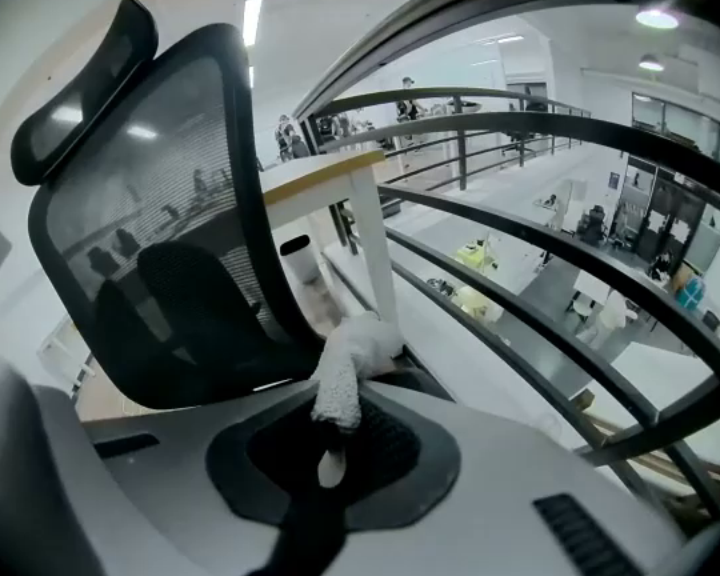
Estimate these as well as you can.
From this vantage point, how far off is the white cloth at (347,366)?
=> About 9.8 centimetres
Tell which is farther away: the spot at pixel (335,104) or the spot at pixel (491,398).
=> The spot at pixel (335,104)
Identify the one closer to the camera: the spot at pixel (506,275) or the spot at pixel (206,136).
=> The spot at pixel (206,136)
